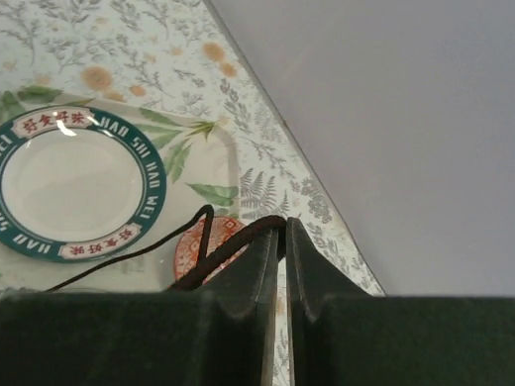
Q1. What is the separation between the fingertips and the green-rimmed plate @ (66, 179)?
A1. 40 centimeters

